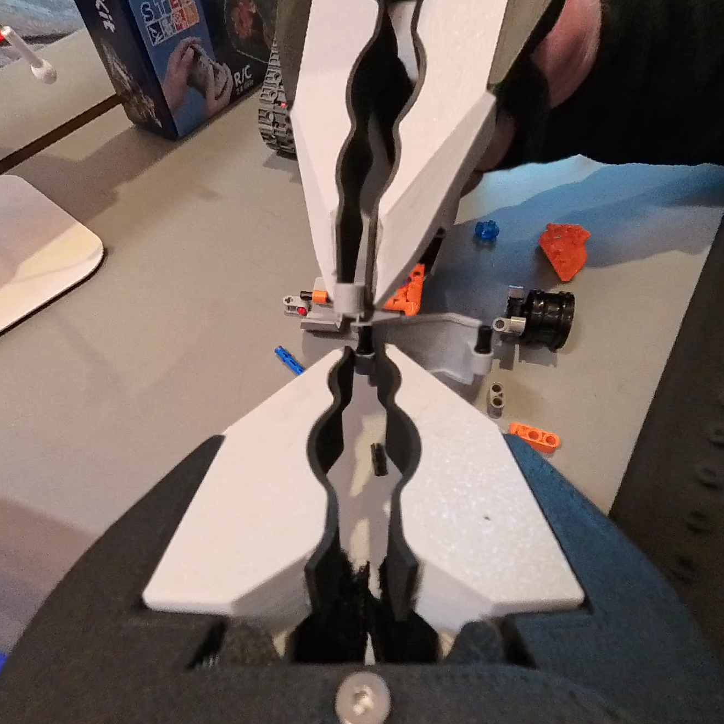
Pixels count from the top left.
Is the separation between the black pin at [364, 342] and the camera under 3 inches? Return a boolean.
false

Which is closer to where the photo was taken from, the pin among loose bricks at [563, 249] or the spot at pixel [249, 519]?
the spot at pixel [249, 519]

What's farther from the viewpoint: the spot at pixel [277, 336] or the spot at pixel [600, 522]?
the spot at pixel [277, 336]

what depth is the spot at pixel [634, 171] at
13.2 inches

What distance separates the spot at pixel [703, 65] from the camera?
9.0 inches

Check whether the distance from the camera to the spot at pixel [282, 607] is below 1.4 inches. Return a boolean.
false

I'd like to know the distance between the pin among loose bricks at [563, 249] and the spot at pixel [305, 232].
6.7 inches

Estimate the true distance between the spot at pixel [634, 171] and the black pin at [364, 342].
12.0 inches

